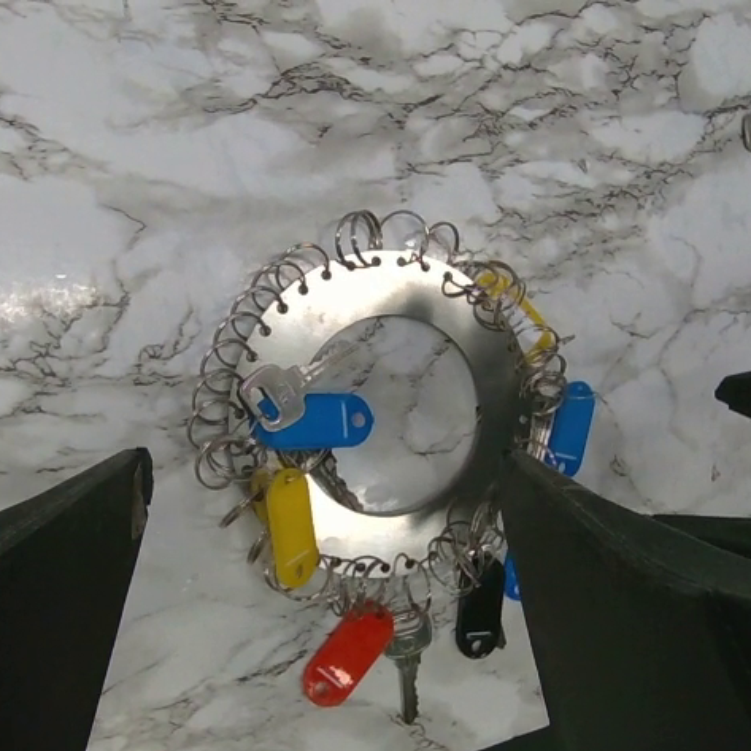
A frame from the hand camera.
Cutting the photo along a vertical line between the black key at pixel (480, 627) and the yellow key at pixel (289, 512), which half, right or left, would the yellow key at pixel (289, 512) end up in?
left
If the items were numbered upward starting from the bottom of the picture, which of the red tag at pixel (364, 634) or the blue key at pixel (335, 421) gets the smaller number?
the red tag
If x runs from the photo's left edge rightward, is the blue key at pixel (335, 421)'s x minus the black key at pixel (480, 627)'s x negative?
yes
